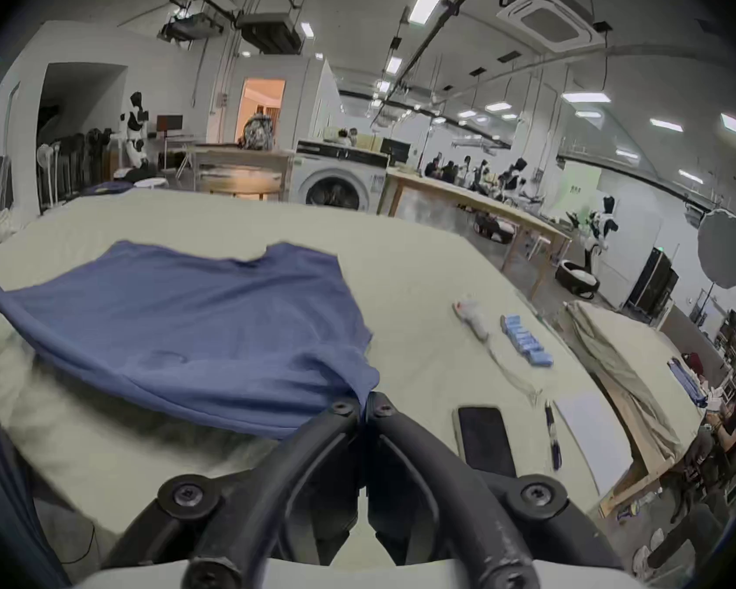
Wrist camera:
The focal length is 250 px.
Along the camera's viewing axis, the pen near (552, 437) is 28 cm out.
Along the camera's viewing axis, the phone near (485, 440) is 27 cm out.
Along the camera's viewing axis, the spot at (487, 179) is 567 cm out.
